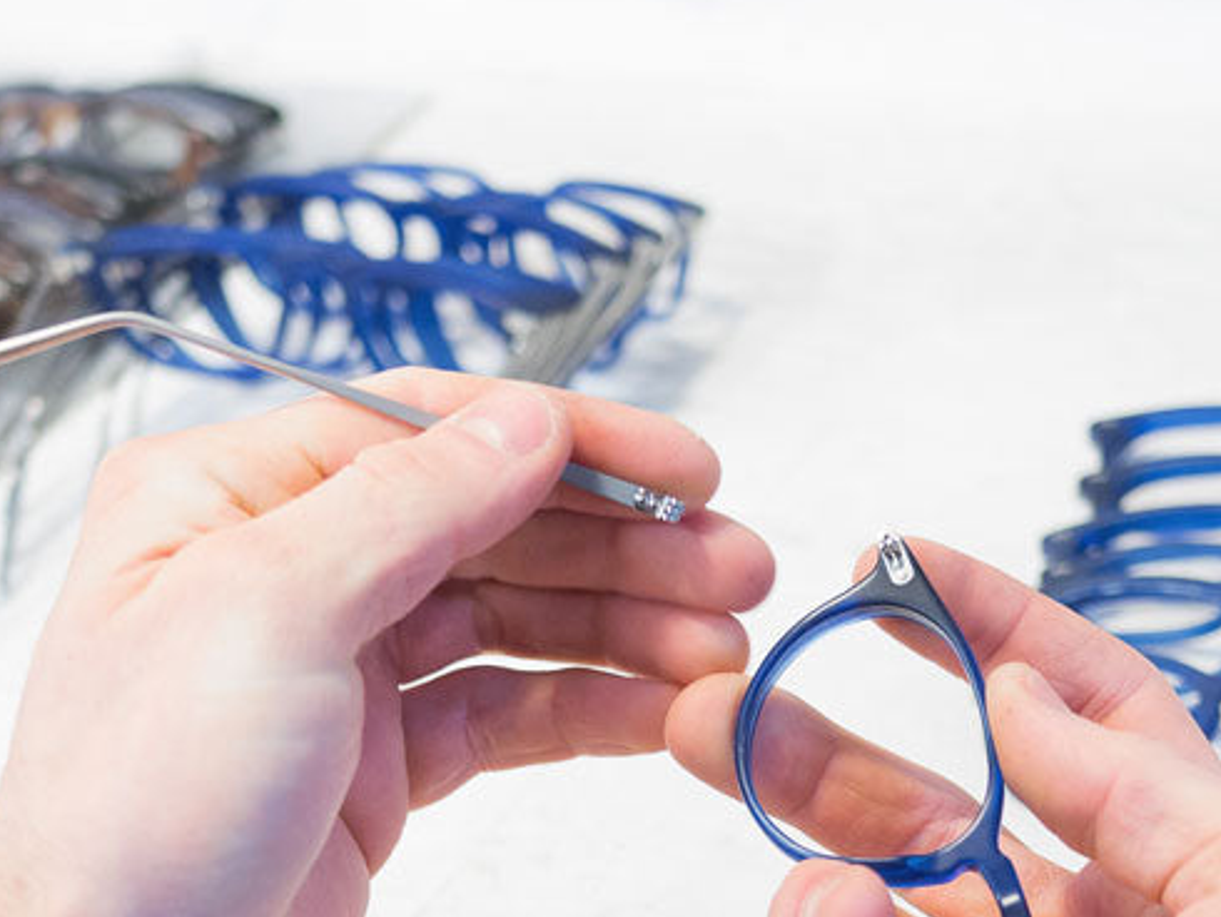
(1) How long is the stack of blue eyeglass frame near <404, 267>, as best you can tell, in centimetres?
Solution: Roughly 16.5 cm at its longest.
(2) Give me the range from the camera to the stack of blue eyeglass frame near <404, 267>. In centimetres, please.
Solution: Around 76.0 cm.
